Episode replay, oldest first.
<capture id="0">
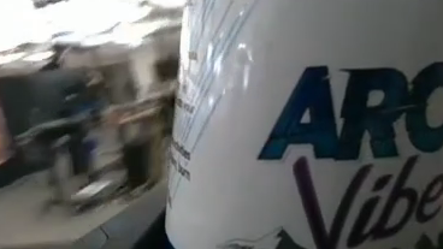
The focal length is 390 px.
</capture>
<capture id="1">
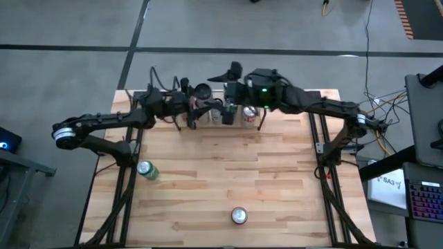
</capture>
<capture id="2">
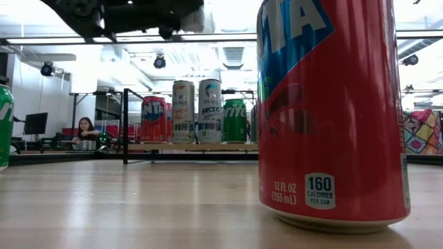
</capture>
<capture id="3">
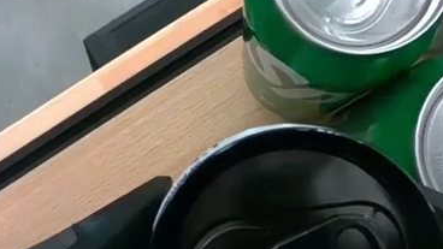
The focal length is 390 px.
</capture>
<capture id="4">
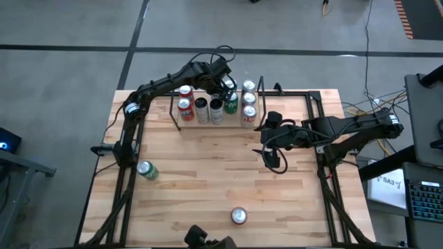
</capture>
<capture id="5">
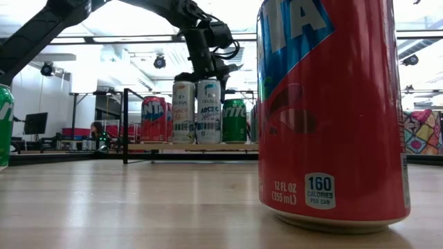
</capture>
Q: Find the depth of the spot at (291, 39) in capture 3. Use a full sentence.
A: The distance from the camera to the spot at (291, 39) in capture 3 is 10.8 cm.
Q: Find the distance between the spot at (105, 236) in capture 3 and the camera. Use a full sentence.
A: Measured from the camera, the spot at (105, 236) in capture 3 is 7.1 cm away.
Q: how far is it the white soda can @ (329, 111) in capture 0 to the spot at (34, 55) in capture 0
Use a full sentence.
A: From the white soda can @ (329, 111) in capture 0 to the spot at (34, 55) in capture 0 it is 468.9 cm.
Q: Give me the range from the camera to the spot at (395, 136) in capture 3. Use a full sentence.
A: The camera is separated from the spot at (395, 136) in capture 3 by 11.0 cm.
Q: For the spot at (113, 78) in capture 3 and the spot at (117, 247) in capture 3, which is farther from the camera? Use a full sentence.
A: Of the two, the spot at (113, 78) in capture 3 and the spot at (117, 247) in capture 3, the farther is the spot at (113, 78) in capture 3.
